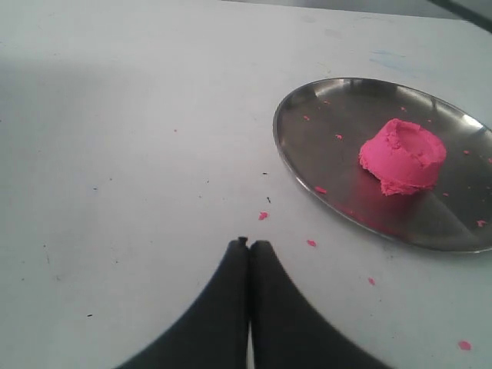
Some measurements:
If I add a logo on one half, which half makes it overlap the part of the round steel plate located at x=448, y=218, left or right? right
Which side edge, left or right, could the pink dough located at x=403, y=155 reach with the shorter sideways trip? right
Which way should the pink dough slide to get farther from the centre of the photo, right or left? right
